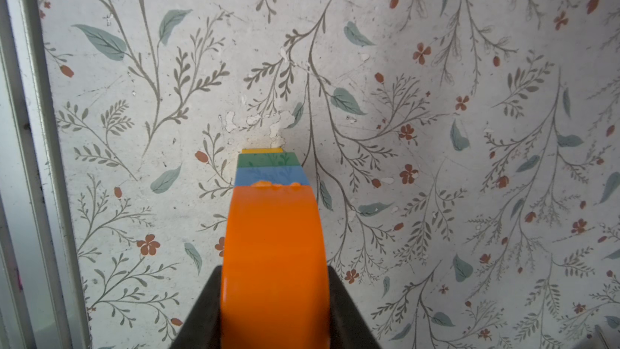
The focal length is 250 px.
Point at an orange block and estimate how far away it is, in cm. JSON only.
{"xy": [275, 275], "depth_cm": 7.7}
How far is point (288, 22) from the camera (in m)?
0.177
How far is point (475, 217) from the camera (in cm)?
23.7
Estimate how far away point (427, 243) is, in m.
0.239
